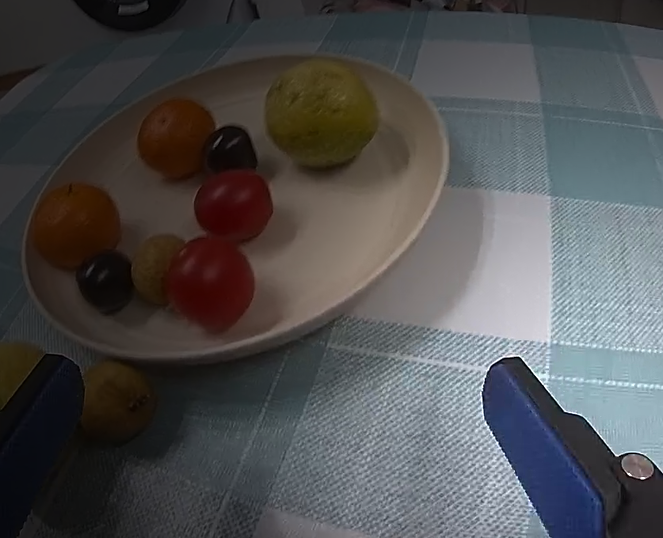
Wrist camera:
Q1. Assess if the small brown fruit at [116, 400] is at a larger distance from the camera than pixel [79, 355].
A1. no

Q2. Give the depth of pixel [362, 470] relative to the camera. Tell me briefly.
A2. Roughly 5.7 inches from the viewpoint.

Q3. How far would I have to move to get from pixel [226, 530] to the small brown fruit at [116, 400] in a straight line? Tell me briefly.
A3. Straight line: 2.2 inches.

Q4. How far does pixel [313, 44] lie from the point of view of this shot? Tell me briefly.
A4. 13.6 inches, roughly.

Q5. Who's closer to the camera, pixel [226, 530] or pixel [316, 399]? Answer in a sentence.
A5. Pixel [226, 530] sits closer.

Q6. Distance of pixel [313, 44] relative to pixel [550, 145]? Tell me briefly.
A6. 8.1 inches

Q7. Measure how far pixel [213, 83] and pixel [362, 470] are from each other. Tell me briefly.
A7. Around 9.7 inches, point to point.

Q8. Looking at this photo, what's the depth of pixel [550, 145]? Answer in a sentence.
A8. The depth is 9.0 inches.

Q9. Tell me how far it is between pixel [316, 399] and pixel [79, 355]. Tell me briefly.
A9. Estimated: 4.5 inches.

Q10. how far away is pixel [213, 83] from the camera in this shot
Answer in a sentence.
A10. I'd say 11.3 inches.

